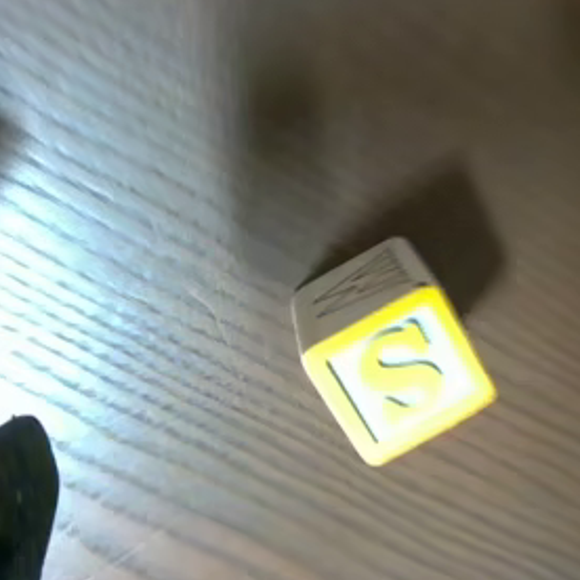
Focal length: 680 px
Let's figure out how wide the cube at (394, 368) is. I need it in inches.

1.2 in

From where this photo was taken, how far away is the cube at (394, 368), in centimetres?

13.0 cm

